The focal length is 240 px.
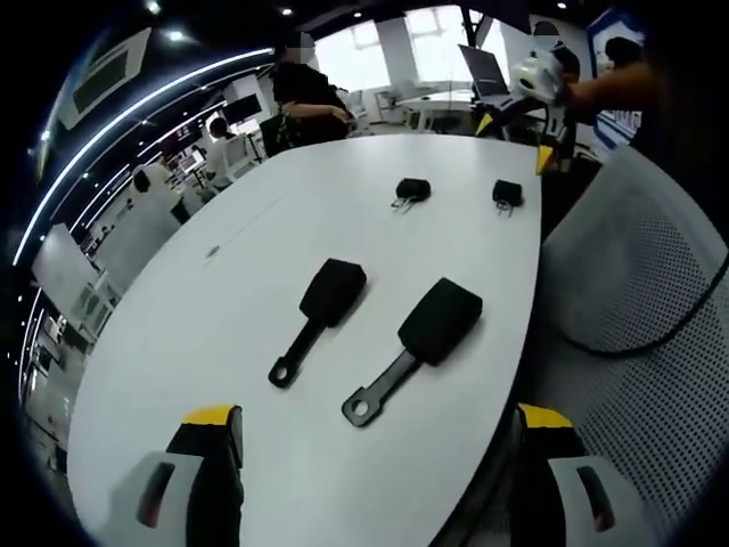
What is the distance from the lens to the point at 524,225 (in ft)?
0.979

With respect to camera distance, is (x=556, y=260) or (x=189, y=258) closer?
(x=556, y=260)

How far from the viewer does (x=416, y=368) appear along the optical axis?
209mm

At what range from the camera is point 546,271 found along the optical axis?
25.1cm

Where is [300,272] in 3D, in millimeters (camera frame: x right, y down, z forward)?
(-110, -25, 332)

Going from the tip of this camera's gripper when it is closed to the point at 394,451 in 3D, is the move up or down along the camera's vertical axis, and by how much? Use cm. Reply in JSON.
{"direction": "down", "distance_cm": 7.3}

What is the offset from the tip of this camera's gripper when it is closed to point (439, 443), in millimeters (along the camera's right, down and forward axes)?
(46, 65, 46)

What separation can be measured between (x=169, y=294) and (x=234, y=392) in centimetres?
39.3

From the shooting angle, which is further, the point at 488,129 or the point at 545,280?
the point at 488,129

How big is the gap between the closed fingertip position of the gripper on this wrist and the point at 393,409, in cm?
8.6

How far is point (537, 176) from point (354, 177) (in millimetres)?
412

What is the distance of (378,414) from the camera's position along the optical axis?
189 millimetres

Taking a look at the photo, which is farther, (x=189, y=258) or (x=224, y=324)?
(x=189, y=258)

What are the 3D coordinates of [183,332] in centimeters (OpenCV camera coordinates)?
(-33.5, 7.3, 31.7)

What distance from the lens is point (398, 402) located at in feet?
0.632

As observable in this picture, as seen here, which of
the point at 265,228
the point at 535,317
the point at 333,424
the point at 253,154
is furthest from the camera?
the point at 253,154

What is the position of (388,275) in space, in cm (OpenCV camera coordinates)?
(1.5, -1.8, 29.0)

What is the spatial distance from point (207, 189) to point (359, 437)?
291.4 centimetres

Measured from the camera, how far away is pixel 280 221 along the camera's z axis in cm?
45.7

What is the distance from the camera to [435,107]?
4.605 ft

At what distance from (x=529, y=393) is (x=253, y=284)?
38.7cm

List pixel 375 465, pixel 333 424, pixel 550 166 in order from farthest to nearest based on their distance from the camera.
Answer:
pixel 550 166
pixel 333 424
pixel 375 465

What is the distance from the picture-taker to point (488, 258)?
274mm

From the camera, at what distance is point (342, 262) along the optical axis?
275 millimetres

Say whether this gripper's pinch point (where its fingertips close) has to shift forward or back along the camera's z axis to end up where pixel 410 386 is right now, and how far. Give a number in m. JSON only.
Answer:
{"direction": "forward", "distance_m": 0.084}

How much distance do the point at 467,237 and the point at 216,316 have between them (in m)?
0.390
